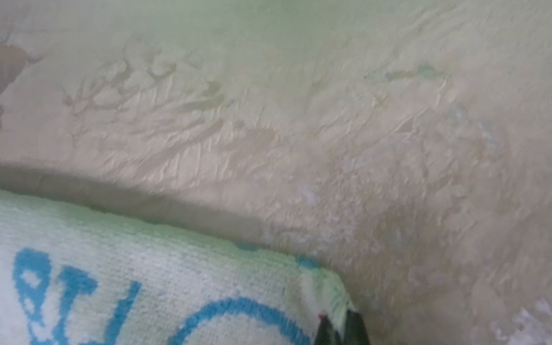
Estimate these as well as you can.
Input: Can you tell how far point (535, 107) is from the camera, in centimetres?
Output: approx. 9.6 centimetres
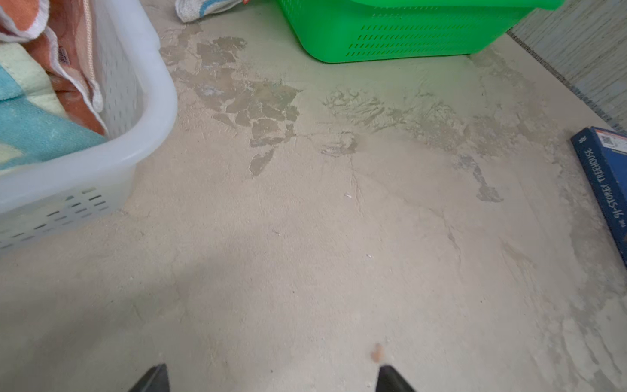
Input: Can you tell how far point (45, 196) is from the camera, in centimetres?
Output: approx. 9.3 centimetres
